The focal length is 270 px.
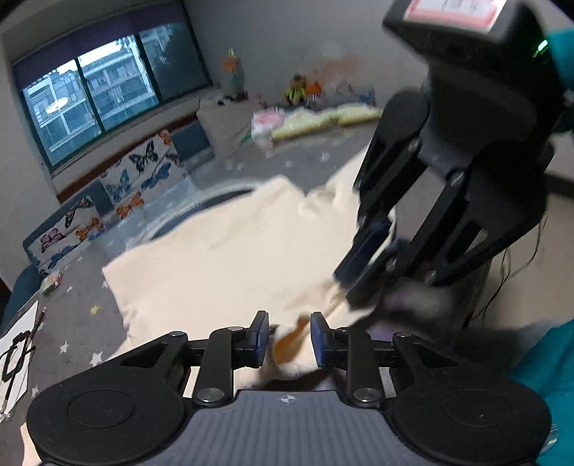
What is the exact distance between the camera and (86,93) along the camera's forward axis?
1.91 meters

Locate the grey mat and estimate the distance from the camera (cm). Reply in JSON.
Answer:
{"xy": [78, 334], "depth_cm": 26.7}

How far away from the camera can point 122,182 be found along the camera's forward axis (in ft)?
5.32

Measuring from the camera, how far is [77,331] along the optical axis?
0.896ft

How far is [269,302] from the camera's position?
0.21 meters

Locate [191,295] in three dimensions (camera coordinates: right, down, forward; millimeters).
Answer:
(-94, 61, 248)

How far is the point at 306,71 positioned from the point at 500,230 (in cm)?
234.4

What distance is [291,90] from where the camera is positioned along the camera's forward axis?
2.11m

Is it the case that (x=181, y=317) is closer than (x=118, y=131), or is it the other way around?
(x=181, y=317)

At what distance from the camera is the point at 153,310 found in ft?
0.79

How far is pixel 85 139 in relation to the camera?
2.05 metres

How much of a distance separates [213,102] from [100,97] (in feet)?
4.31

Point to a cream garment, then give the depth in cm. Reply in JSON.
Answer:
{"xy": [230, 251], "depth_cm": 28.9}

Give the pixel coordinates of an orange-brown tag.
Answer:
(291, 340)

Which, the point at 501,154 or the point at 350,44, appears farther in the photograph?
the point at 350,44

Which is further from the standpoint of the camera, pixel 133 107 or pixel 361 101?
pixel 133 107

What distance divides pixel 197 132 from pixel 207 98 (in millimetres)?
422

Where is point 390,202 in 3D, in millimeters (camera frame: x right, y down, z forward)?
(64, -20, 158)

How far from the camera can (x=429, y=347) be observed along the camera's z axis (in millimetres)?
79

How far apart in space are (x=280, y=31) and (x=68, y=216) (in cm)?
219.5
